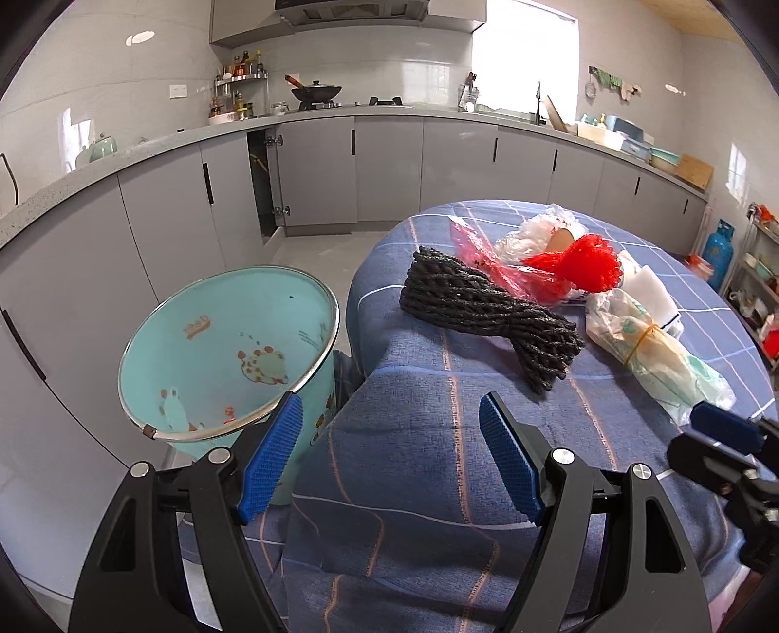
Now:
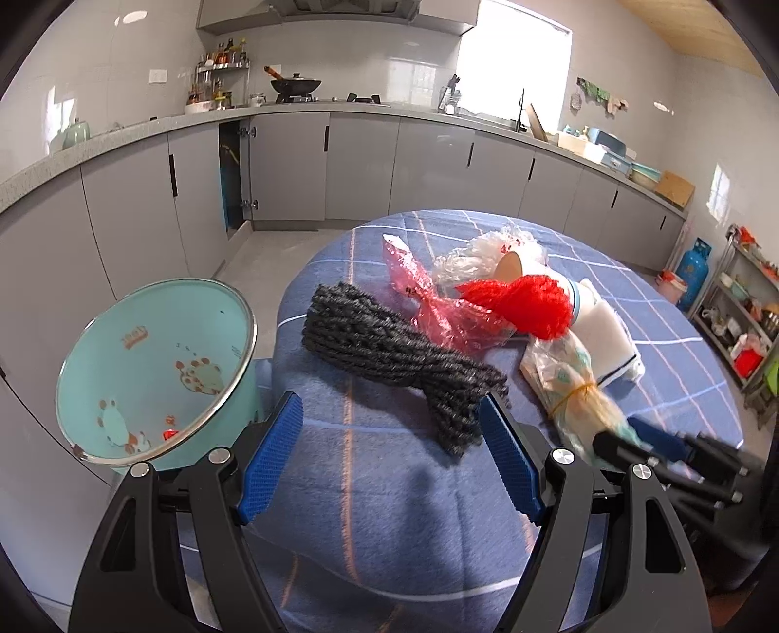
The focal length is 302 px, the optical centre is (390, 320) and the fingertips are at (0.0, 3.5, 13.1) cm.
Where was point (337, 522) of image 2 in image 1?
[451, 457]
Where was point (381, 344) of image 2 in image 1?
[476, 296]
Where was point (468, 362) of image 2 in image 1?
[546, 310]
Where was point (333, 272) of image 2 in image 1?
[402, 253]
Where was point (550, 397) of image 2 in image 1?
[619, 348]
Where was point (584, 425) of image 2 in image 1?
[656, 360]
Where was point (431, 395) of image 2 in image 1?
[520, 338]
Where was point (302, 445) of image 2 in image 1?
[411, 390]
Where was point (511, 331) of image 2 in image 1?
[571, 296]
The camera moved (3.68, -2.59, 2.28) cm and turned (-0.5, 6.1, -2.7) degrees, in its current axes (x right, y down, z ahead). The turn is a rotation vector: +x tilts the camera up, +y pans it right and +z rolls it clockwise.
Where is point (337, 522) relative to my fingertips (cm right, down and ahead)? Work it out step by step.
Same point in image 1: (451, 457)
Lens distortion: too large to triangulate
Depth by eye: about 11.4 cm
Right of the camera: about -2.4 cm
Down from the camera: about 9.2 cm
From the fingertips = (right, down, depth) - fingertips = (-2.4, 9.2, 11.4) - (0.0, 3.5, 13.1) = (-2.4, 5.7, -1.7) cm
Between the fingers? no
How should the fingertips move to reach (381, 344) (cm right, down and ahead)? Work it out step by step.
Same point in image 1: (476, 296)
Lens distortion: small
Corrected for the turn = (476, 296) rotated by (0.5, -6.1, 2.7) degrees = (443, 297)
Disparity in x = 443 - 381 = 62 px
Pixels from centre = 443 - 390 = 53 px
Depth = (focal length * move right - pixels from centre * move ahead) / disparity = (302 * 3.68 - 53 * 2.28) / 62 = (1111.36 - 120.84) / 62 = 990.52 / 62 = 16.0 cm
Right of the camera = (x - centre x) * depth / focal length = (381 - 390) * 16.0 / 302 = -0.5 cm
Down from the camera = (y - centre y) * depth / focal length = (344 - 320) * 16.0 / 302 = 1.3 cm
From the fingertips = (right, down, depth) - fingertips = (-0.5, 1.3, 16.0) - (0.0, 3.5, 13.1) = (-0.5, -2.2, 2.9) cm
Between the fingers? no
